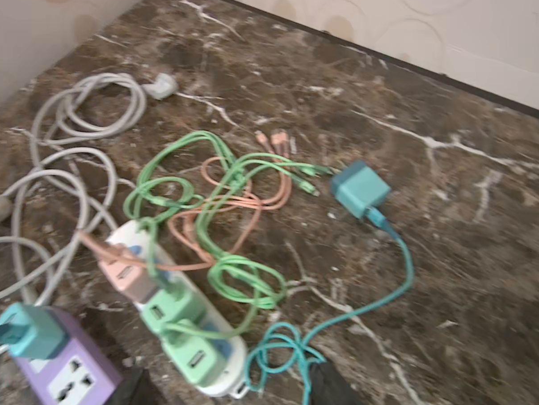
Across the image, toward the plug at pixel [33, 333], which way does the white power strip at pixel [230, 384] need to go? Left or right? Left
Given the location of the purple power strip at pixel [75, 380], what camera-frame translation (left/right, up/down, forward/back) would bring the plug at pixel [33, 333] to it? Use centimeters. Right by 2.4 cm, down by 4.6 cm, forward by 1.9 cm
